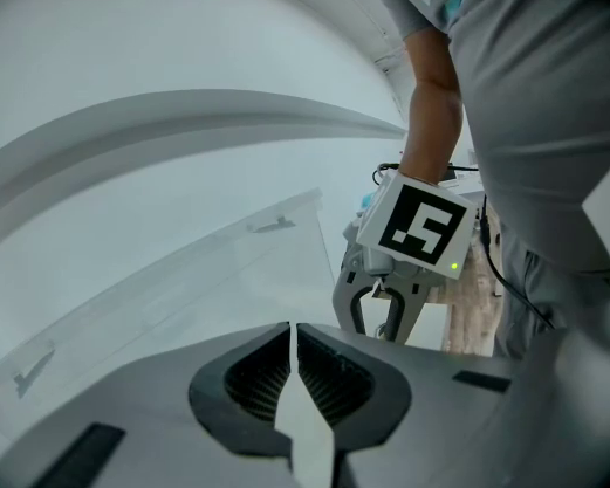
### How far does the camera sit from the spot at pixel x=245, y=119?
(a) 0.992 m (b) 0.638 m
b

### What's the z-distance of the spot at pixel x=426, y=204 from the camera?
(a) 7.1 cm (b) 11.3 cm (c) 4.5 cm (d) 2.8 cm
b

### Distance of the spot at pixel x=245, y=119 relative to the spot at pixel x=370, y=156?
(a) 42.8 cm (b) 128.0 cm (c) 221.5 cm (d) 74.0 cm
b

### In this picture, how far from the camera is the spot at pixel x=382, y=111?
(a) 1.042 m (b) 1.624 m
b

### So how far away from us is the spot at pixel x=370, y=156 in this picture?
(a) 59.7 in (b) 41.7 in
a

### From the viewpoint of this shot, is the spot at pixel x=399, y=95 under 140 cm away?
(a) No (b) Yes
a

